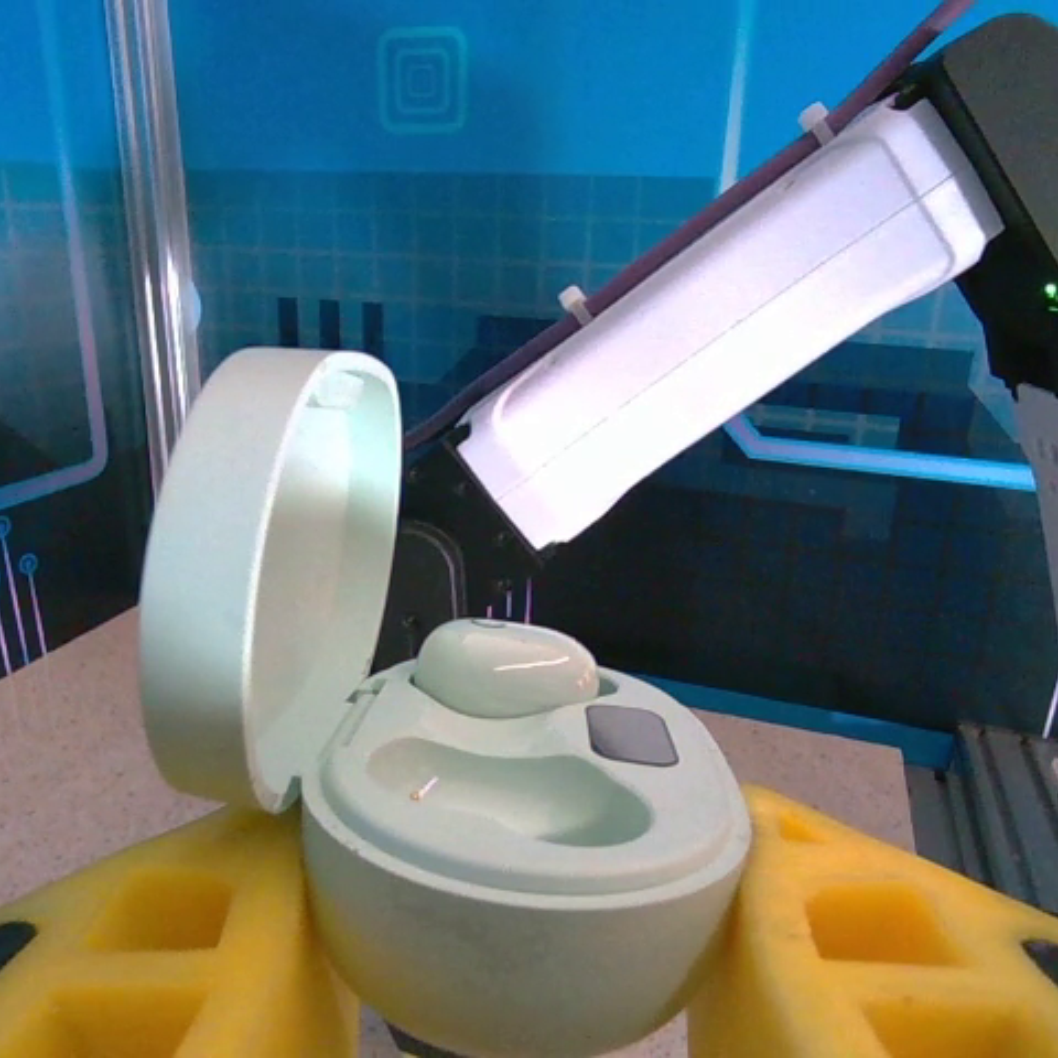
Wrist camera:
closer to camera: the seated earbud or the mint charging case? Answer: the mint charging case
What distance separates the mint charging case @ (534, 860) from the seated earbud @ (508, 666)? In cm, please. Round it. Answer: approximately 3 cm
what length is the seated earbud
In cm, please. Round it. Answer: approximately 2 cm
